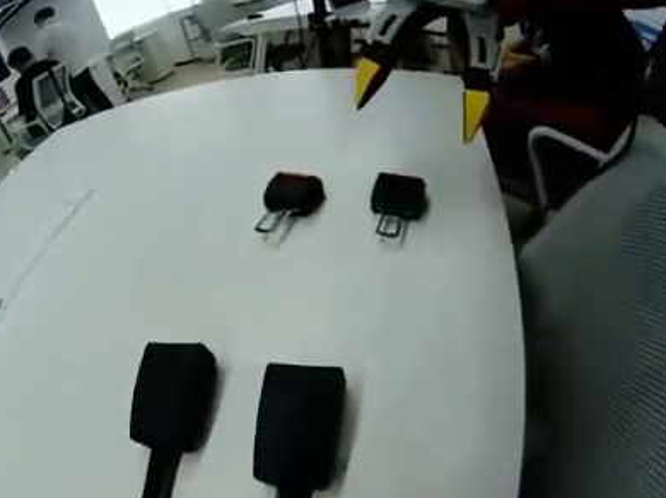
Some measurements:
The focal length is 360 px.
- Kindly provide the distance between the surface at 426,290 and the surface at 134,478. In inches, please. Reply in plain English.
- Close to 10.0 inches.
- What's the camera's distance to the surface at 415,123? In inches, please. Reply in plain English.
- Depth: 18.7 inches.
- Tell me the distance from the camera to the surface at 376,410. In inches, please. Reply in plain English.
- It's about 8.3 inches away.
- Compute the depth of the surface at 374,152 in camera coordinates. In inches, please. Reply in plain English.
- The surface at 374,152 sits about 16.6 inches away.
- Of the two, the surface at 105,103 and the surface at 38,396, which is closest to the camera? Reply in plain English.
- The surface at 38,396 sits closer.
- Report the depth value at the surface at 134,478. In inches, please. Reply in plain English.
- 6.9 inches, roughly.
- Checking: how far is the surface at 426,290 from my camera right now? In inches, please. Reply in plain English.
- 10.8 inches.
